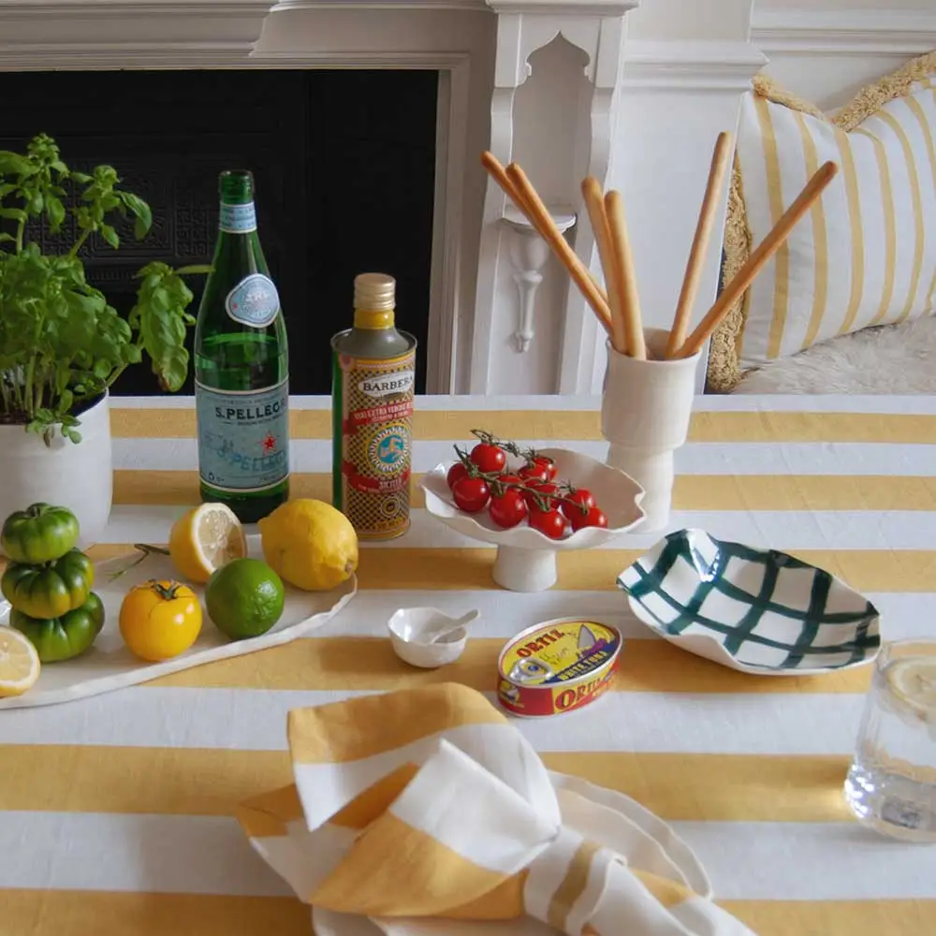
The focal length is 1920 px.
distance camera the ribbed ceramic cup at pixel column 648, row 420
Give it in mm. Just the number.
1567

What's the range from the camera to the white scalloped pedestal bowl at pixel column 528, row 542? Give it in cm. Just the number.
146.3

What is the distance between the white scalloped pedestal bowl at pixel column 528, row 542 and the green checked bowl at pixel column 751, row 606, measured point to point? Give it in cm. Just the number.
18.7

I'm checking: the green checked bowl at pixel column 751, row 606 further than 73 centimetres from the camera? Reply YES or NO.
YES

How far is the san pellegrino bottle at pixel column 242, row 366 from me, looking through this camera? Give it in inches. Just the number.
61.8

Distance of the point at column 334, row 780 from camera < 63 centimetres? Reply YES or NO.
NO

